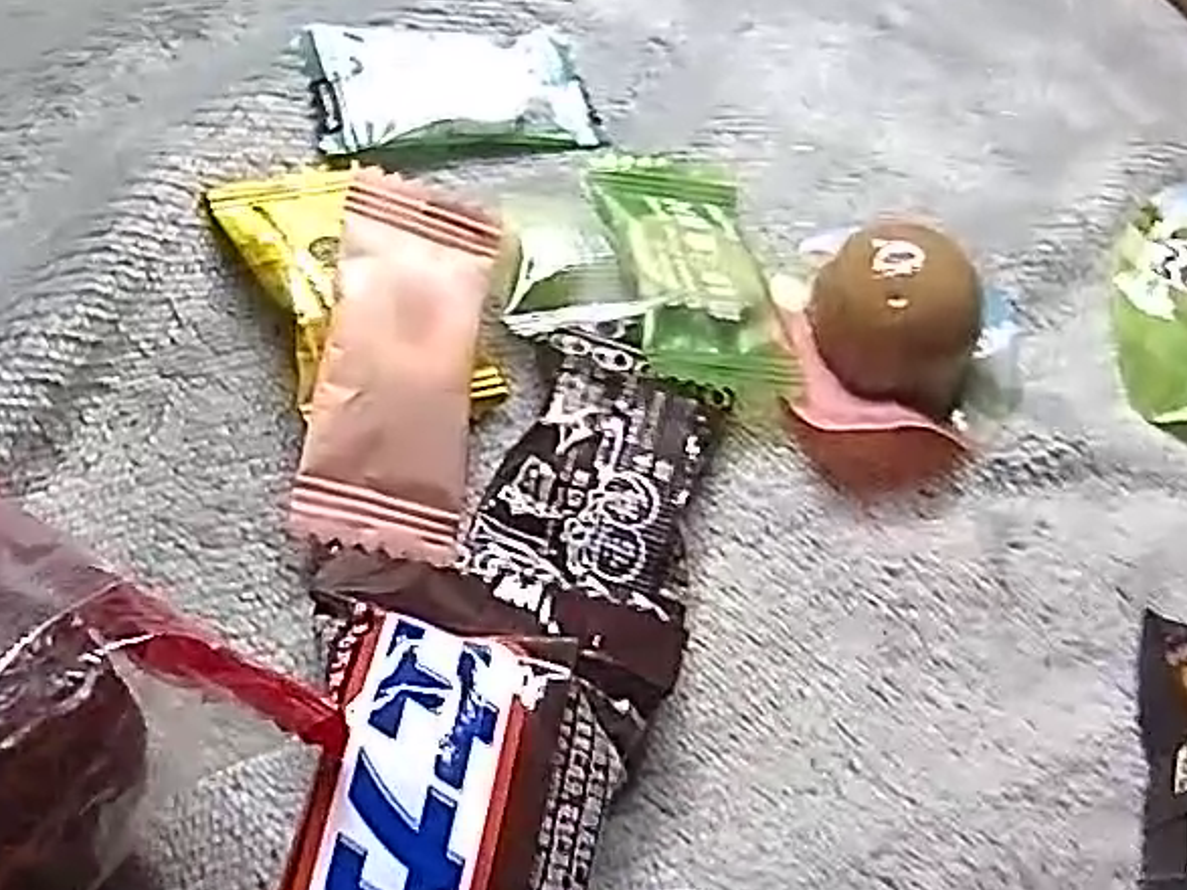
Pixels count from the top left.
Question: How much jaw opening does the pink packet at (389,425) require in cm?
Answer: around 1.8 centimetres

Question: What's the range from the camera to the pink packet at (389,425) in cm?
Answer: around 14.7 centimetres

